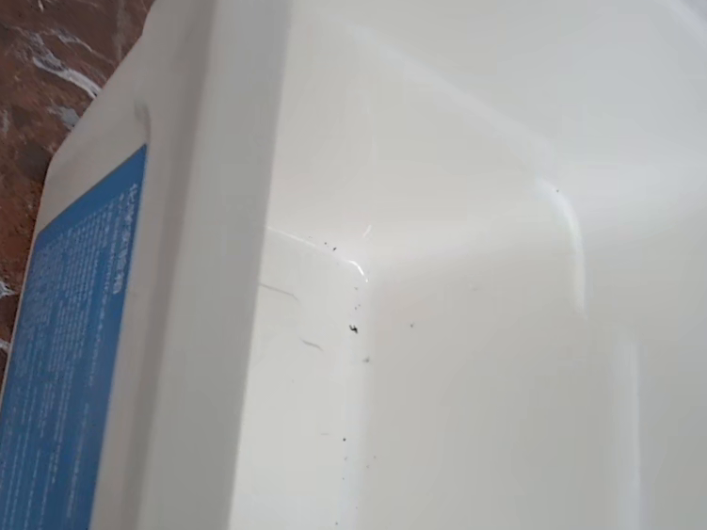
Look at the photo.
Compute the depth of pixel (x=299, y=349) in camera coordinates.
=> It's 31.4 cm away.
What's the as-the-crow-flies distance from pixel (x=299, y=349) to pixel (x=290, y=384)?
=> I'd say 1.7 cm.
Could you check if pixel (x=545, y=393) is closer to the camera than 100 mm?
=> no
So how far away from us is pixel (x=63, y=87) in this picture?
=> Estimated at 25.2 cm.
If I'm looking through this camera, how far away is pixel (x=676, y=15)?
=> Roughly 20.7 cm from the viewpoint.
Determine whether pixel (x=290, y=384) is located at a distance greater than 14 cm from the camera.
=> yes
